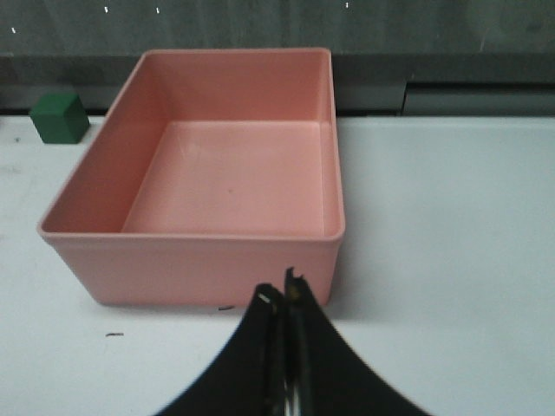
Query: Tell me if pixel (228, 35) is nearer to the camera than 0.3 metres.
Result: No
Query: what is distance of pixel (544, 178) to the camera
Result: About 0.503 metres
Query: How much more depth does pixel (169, 35) have than pixel (129, 255)?
Result: About 0.268 metres
Query: Using depth, how far is pixel (129, 255) from pixel (96, 48)?
Result: About 0.370 metres
